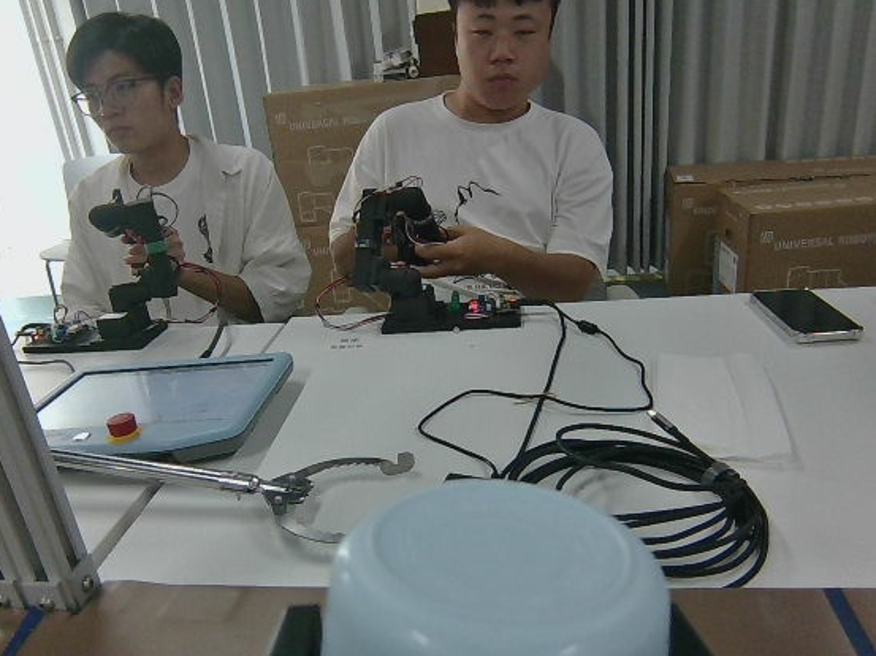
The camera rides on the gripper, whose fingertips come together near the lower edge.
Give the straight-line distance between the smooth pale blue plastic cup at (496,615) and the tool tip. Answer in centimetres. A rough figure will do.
6cm.

